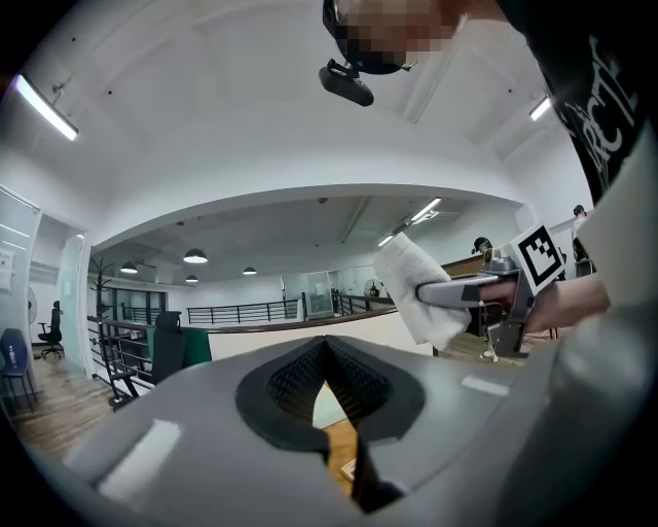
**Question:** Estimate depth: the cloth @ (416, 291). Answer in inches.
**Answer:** The camera sees the cloth @ (416, 291) at a depth of 7.2 inches.

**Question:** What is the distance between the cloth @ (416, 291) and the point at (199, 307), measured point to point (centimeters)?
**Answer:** As the crow flies, the cloth @ (416, 291) to the point at (199, 307) is 811.2 centimeters.

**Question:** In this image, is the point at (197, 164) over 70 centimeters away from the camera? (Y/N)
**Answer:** Y

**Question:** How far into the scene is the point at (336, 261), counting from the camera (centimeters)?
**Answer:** The distance between the lens and the point at (336, 261) is 578.6 centimeters.

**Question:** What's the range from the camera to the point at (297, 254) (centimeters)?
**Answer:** The point at (297, 254) sits 555.8 centimeters from the camera.

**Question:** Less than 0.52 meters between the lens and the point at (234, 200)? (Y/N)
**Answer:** N

